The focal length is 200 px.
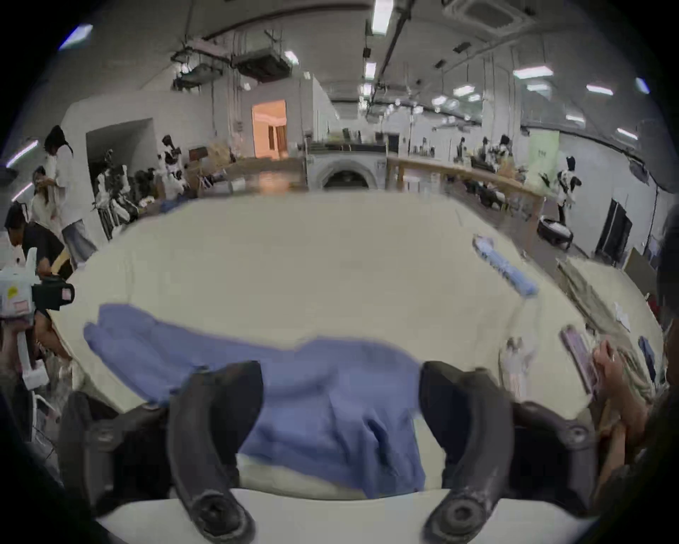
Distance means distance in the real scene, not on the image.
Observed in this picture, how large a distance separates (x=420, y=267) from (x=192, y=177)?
5105 mm

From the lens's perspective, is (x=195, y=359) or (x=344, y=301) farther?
(x=344, y=301)

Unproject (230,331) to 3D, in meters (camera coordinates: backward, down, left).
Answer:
(-0.283, 0.094, 0.175)

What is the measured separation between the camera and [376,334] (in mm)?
287

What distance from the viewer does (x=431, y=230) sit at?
23.50 inches

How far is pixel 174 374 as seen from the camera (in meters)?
0.200

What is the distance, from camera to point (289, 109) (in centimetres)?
455.7

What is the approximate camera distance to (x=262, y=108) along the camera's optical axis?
4607mm

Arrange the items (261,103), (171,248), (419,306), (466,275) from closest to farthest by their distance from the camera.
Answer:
1. (419,306)
2. (466,275)
3. (171,248)
4. (261,103)

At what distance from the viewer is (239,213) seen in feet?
2.480

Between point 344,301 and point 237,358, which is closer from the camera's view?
point 237,358

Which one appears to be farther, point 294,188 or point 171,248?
point 294,188

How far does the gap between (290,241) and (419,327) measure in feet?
1.261

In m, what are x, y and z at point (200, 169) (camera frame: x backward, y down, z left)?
(-3.476, -2.325, 3.157)

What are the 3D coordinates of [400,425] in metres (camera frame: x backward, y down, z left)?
(-0.168, 0.164, -0.065)

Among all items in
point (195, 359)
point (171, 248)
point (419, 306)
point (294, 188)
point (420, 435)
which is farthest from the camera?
point (294, 188)

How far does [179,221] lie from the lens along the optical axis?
0.737 m

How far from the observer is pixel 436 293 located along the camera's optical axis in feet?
1.170

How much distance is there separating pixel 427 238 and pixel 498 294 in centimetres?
26.5

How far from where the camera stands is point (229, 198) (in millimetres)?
1021

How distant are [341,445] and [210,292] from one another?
0.360m

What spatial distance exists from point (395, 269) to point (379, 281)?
0.197 ft

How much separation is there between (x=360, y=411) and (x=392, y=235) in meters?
0.473
